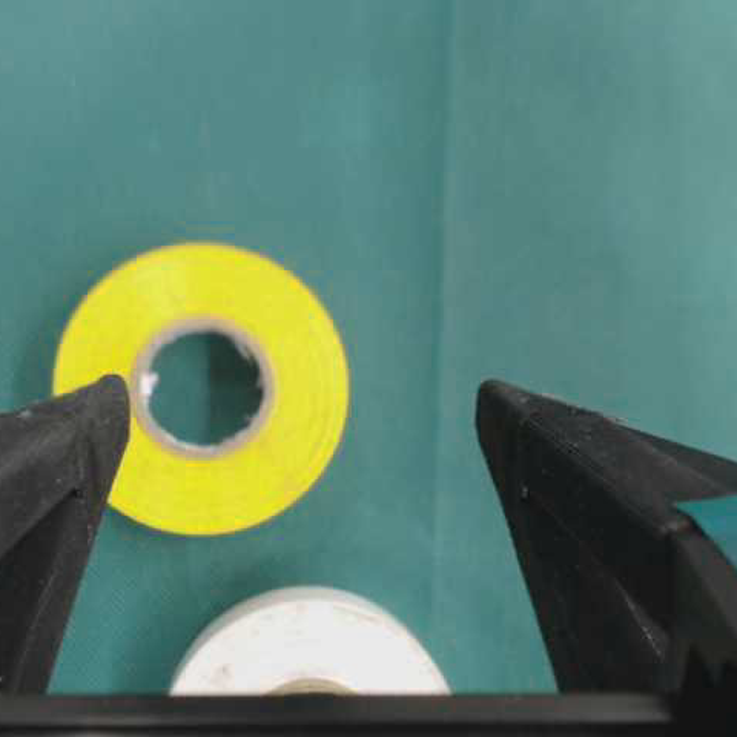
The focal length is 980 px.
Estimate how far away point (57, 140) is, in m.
0.272
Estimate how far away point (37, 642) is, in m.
0.127
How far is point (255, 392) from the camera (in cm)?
27.0
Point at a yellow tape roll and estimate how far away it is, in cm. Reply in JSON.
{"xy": [171, 292], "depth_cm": 25.2}
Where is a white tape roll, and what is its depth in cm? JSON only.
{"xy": [303, 637], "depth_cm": 24.8}
